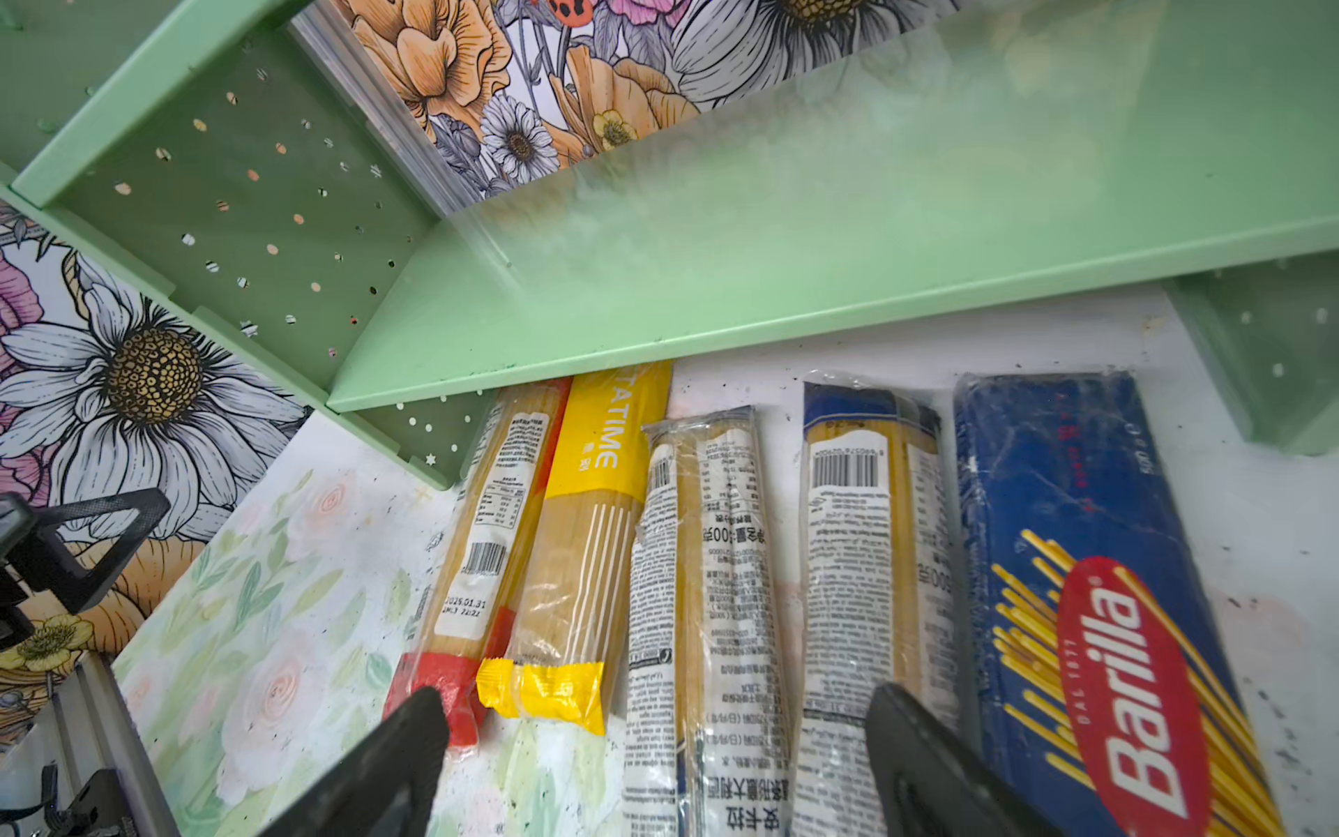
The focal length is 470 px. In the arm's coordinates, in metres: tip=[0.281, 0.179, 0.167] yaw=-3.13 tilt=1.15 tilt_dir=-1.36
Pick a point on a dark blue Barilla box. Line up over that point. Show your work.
Dark blue Barilla box: pixel (1086, 579)
Where the gripper would land: (786, 764)
Offset right in the image ≈ 0.122 m
Offset up in the image ≈ 0.048 m
Image right, in the arm's axes = (cos(yaw), sin(yaw)) = (cos(-3.13), sin(-3.13)) = (-1.000, -0.012)
Image up, in the arm's axes = (-sin(yaw), cos(yaw)) = (0.012, -1.000)
Move = offset right × image right + offset up × image up = 0.122 × (-1.000, -0.012) + 0.048 × (0.012, -1.000) = (-0.121, -0.049) m
New position = tip + move = (0.281, 0.179) + (-0.121, -0.049) = (0.160, 0.130) m
Length of the move = √((-0.121)² + (-0.049)²) = 0.131 m
Lined up before the move (within 0.02 m)? 0.131 ≥ 0.02, so no
